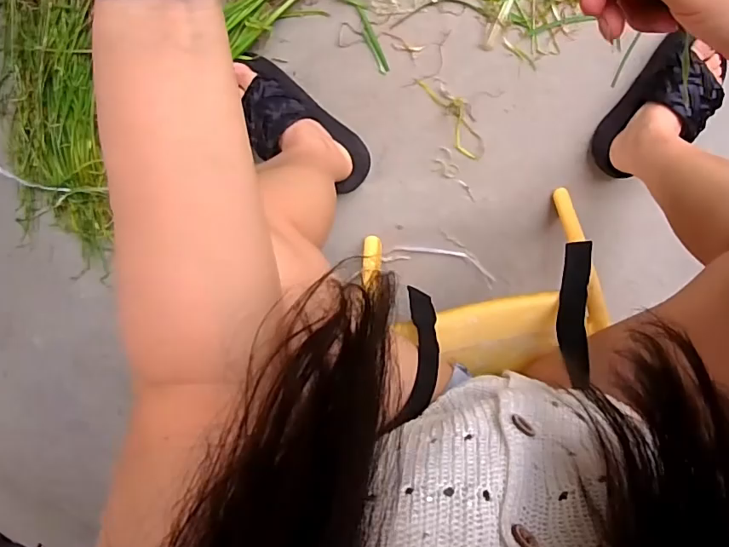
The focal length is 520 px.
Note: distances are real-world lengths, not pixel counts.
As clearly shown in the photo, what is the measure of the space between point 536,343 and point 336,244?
38.1 centimetres

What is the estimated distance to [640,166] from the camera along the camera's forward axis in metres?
0.527

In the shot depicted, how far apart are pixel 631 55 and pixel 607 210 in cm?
23.5

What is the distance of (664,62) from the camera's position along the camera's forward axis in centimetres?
54.4

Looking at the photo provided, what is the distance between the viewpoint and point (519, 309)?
0.541 m

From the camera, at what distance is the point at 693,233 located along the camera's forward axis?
399mm

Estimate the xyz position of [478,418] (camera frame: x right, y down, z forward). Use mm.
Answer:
(64, 85, 290)

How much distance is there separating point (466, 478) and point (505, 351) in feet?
1.104

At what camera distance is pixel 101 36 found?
0.537ft

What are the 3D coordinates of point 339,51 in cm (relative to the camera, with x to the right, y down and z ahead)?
(-3.8, -30.1, 66.6)

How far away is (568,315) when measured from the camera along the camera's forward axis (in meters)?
0.467

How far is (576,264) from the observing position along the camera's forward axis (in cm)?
53.7

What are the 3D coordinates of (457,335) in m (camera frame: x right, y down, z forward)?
(0.098, 0.067, 0.555)

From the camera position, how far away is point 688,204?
0.408m

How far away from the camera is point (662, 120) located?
53.1 centimetres
